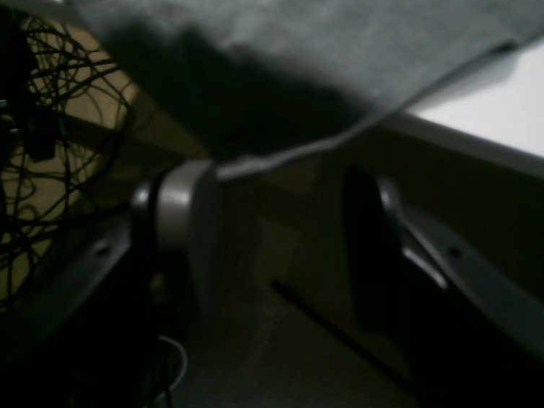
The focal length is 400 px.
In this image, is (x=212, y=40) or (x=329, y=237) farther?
(x=329, y=237)

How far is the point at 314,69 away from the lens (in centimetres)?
11.6

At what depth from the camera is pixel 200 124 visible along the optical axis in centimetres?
12.7

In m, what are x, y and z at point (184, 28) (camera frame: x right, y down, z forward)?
(-0.025, -0.050, 0.116)

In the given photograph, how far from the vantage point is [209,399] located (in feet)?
2.408

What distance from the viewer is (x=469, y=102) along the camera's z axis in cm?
12.1

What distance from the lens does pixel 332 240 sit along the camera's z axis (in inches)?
35.04

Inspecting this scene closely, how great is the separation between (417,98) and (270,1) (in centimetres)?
5.4

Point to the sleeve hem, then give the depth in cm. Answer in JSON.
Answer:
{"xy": [314, 145], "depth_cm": 12.1}

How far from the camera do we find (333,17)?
0.125 metres

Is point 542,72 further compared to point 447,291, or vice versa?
point 542,72

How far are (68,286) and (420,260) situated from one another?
0.220ft

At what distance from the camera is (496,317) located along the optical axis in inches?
2.36

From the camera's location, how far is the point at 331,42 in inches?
4.74

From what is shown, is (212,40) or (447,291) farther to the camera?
(212,40)

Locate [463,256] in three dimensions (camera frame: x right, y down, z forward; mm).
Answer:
(37, 10, 75)

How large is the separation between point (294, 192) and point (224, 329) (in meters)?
0.345

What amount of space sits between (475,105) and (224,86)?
2.99 inches
